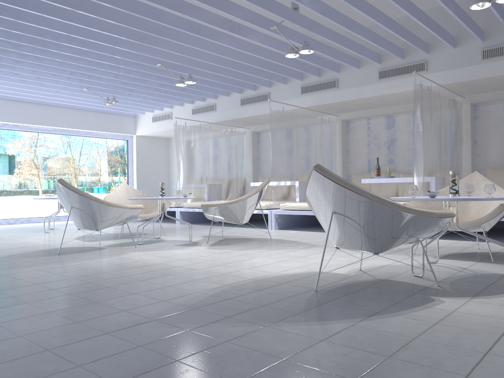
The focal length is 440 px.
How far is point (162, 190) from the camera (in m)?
5.346
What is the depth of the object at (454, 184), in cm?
315.8
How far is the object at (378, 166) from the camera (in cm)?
656.1
